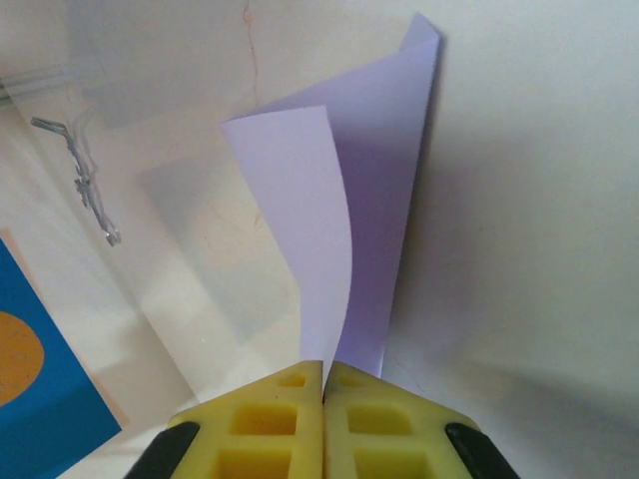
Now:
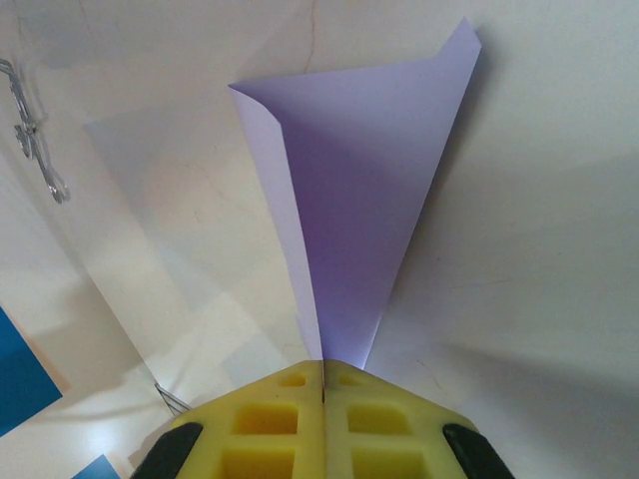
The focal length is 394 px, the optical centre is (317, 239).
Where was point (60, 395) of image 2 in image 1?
[120, 429]
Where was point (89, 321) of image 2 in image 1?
[145, 357]
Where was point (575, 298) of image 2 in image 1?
[504, 273]
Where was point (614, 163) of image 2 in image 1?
[495, 128]
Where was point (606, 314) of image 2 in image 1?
[533, 286]
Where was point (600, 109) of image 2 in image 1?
[470, 78]
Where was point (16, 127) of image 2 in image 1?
[76, 181]
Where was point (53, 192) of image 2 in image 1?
[106, 236]
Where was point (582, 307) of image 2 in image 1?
[512, 282]
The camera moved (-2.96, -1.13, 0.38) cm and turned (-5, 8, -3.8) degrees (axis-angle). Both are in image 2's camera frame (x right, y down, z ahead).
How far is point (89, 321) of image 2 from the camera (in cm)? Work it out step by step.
Same point in image 1: (145, 357)
Lens distortion: small
With the camera's turn undone = (145, 357) rotated by (5, -8, 3.8) degrees = (73, 314)
Shift in x = 73 - 89 = -16 px
Pixels from centre = 73 - 317 = -244 px
Depth = (focal length × move right - pixels from centre × move ahead) / shift = (394 × (-2.96) - (-244) × 0.38) / (-16) = (-1166.24 - (-92.72)) / (-16) = -1073.52 / (-16) = 67.1 cm
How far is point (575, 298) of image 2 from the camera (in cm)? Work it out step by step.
Same point in image 1: (504, 273)
Lens distortion: small
With the camera's turn undone = (504, 273) rotated by (5, -8, 3.8) degrees = (438, 247)
Shift in x = 438 - 575 = -137 px
Pixels from centre = 438 - 317 = 121 px
Depth = (focal length × move right - pixels from centre × move ahead) / shift = (394 × (-2.96) - 121 × 0.38) / (-137) = (-1166.24 - 45.98) / (-137) = -1212.22 / (-137) = 8.8 cm
